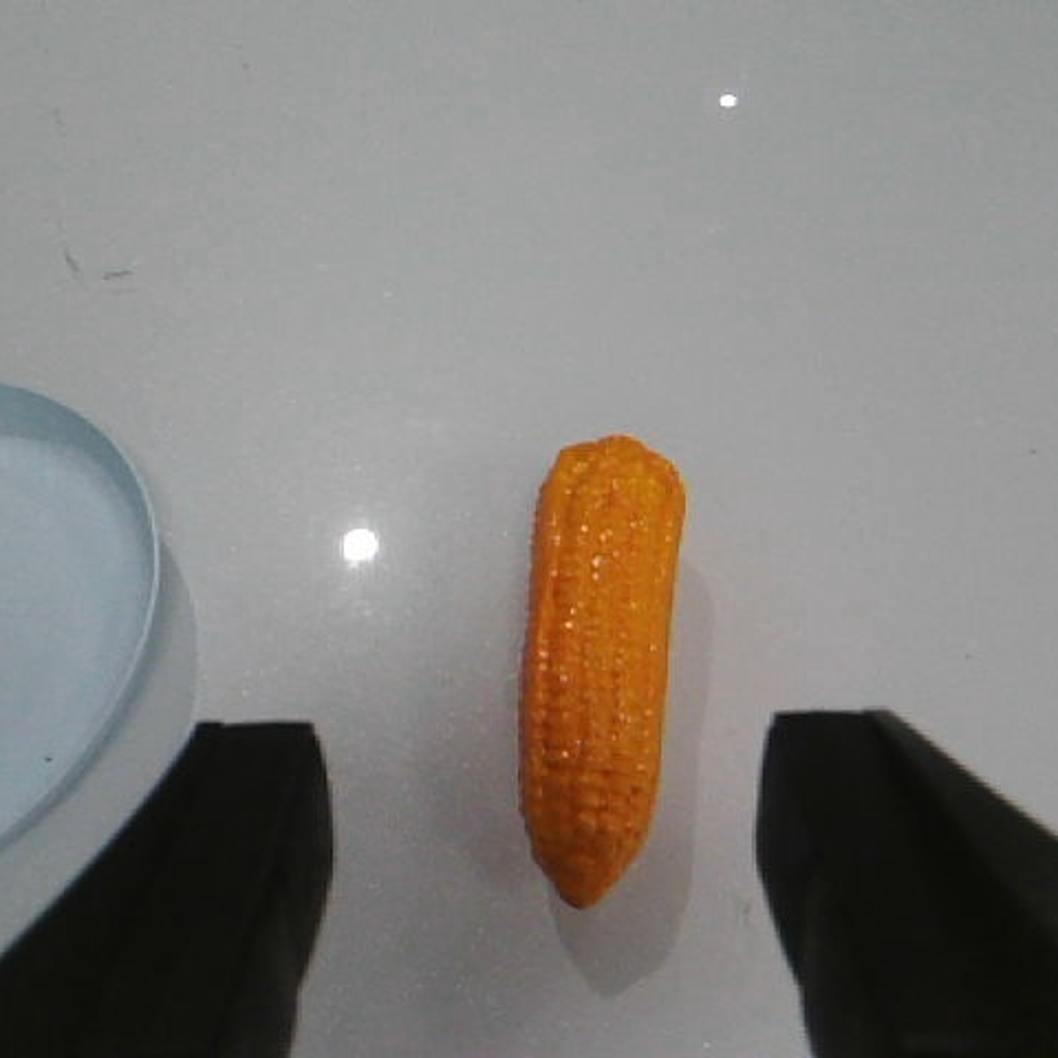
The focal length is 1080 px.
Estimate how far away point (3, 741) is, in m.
0.329
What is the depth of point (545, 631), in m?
0.301
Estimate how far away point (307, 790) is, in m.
0.103
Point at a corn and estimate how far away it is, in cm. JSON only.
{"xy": [609, 512], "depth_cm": 31.6}
